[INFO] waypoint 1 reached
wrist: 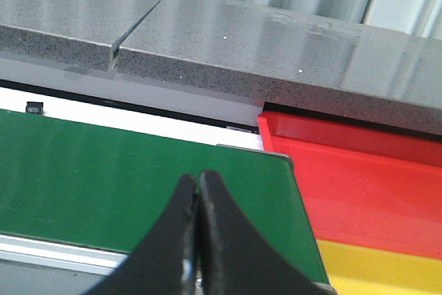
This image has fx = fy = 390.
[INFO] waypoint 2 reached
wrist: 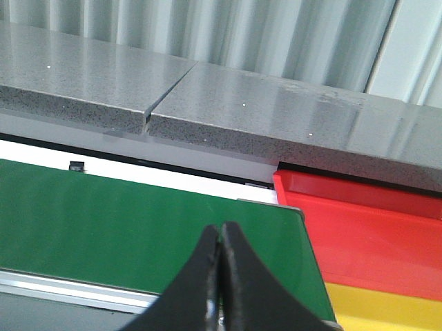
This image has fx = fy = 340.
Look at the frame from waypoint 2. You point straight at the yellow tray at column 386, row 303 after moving 0.16 m right and 0.19 m down.
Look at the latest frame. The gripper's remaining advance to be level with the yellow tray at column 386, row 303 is 0.17 m.
